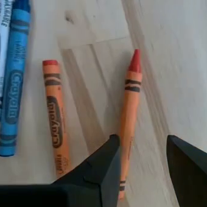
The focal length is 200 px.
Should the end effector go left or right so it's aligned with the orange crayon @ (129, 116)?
From what I can see, left.
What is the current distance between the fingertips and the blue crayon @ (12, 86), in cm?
It's 7.8 centimeters.
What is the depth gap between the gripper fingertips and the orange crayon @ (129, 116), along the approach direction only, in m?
0.014 meters ahead.
